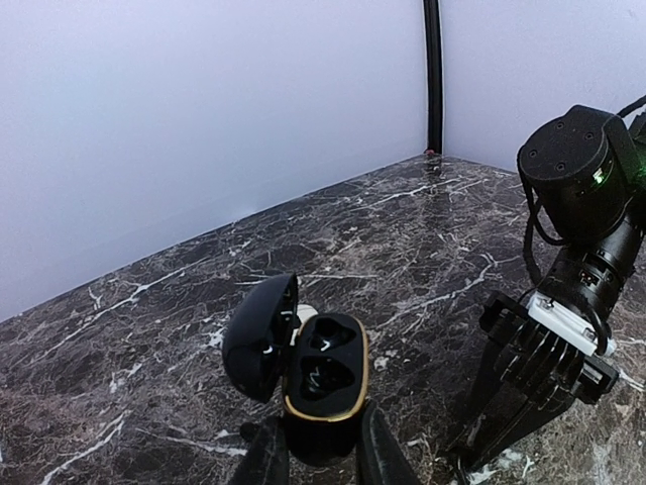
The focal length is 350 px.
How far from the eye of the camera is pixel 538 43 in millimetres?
567

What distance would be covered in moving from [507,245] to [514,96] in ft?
1.560

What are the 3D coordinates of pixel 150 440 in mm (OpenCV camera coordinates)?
(-130, 155, 224)

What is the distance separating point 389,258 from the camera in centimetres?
42.9

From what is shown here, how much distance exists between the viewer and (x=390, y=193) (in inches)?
24.44

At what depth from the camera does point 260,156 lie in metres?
0.598

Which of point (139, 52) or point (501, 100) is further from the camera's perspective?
point (501, 100)

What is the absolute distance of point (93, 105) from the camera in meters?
0.394

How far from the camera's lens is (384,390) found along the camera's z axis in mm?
257

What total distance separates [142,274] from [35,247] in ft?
0.591

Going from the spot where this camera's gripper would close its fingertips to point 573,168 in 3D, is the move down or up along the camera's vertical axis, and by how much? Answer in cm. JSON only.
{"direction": "up", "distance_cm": 9.3}

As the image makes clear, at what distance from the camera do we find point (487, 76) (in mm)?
709

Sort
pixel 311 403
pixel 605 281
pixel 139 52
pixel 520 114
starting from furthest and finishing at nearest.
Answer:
pixel 520 114 → pixel 139 52 → pixel 605 281 → pixel 311 403

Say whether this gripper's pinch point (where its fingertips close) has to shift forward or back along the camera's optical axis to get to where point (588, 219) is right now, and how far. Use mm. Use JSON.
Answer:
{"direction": "forward", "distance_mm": 60}

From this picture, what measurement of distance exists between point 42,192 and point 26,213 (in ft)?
0.132

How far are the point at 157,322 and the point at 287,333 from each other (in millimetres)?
312

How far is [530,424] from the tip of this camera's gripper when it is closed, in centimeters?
15.2

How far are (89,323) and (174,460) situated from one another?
23.4cm

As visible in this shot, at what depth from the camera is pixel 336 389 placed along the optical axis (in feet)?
0.287

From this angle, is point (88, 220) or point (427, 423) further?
point (88, 220)

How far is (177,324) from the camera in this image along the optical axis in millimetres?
350

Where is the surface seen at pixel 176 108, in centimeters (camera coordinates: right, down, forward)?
(-21.3, -20.8, 47.6)

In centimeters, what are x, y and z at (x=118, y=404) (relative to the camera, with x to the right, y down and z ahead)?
(-17.5, 14.3, 25.3)

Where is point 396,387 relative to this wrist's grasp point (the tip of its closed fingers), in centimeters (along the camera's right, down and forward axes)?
(6.3, 6.1, 16.6)

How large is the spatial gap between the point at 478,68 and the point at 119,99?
783mm

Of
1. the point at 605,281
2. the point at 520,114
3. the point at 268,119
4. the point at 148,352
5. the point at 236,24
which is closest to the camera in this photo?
the point at 605,281

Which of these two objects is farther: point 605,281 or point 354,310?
point 354,310
